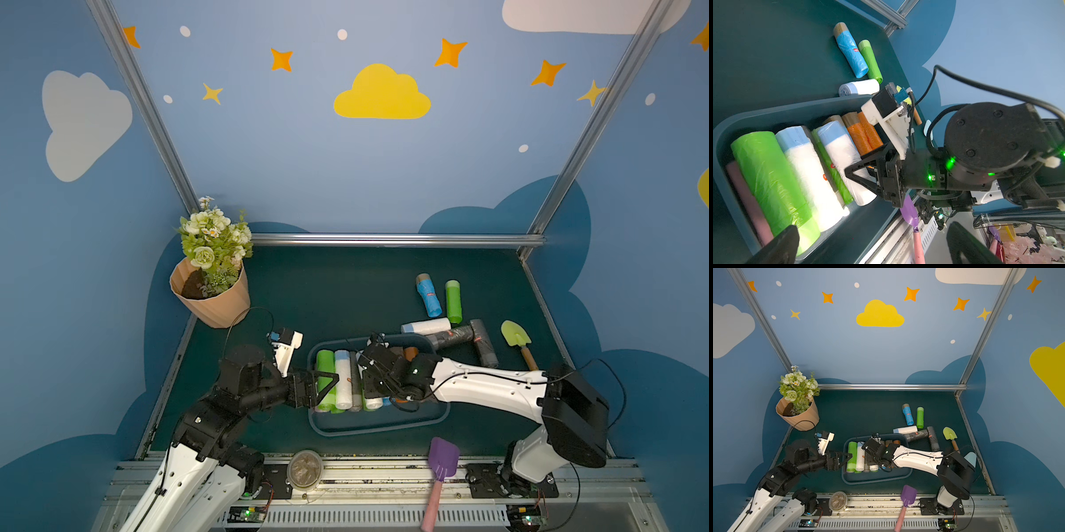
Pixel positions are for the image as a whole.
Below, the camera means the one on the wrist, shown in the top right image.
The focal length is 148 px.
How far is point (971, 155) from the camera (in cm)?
12.6
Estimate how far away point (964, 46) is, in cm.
60.1
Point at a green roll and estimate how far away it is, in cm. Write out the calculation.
Location: (770, 178)
Endpoints: (747, 133), (807, 249)
Apparent size = √((807 - 747)² + (249 - 133)²) = 131 px
True size ≈ 14.2 cm
Depth = focal length · true size / apparent size = 148 · 14.2 / 131 = 16.0 cm
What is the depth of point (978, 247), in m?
0.071
